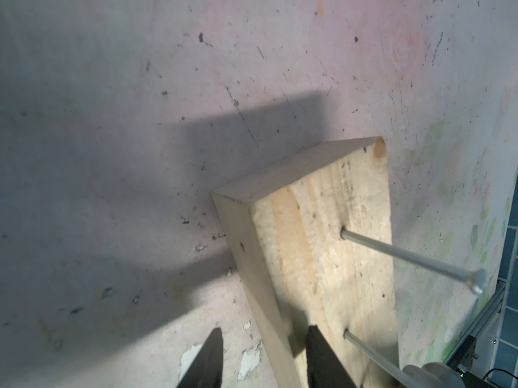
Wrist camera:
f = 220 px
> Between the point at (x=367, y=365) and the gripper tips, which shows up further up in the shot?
The gripper tips
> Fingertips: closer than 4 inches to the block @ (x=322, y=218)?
Yes
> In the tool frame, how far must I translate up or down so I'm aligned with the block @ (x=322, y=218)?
1.7 inches up
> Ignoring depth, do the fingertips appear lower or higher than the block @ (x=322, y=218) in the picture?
Lower
